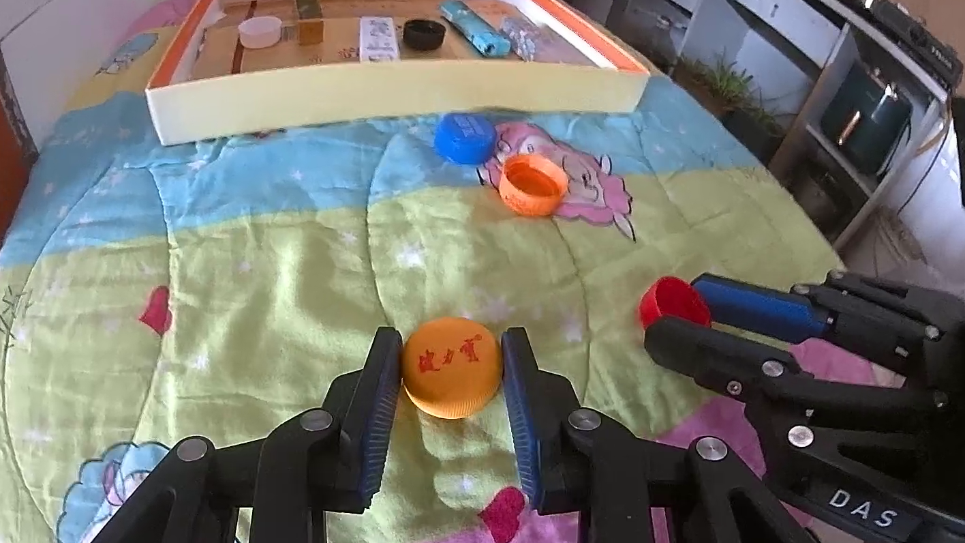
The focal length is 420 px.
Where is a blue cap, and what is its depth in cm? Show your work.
Pixel: (463, 137)
Opposite edges: (433, 137), (496, 142)
Apparent size = sqrt((496 - 433)^2 + (142 - 137)^2) = 63 px
Actual size ≈ 3.0 cm
Depth = focal length * actual size / apparent size = 420 * 3.0 / 63 = 20.0 cm
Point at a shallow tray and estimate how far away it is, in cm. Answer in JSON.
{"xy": [393, 104], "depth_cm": 20.9}
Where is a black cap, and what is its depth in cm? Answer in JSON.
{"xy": [424, 33], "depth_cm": 26.7}
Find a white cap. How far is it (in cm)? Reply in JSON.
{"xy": [259, 32], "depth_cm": 23.8}
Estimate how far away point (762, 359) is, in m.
0.095
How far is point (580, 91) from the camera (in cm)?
24.2
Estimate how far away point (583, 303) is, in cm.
15.6
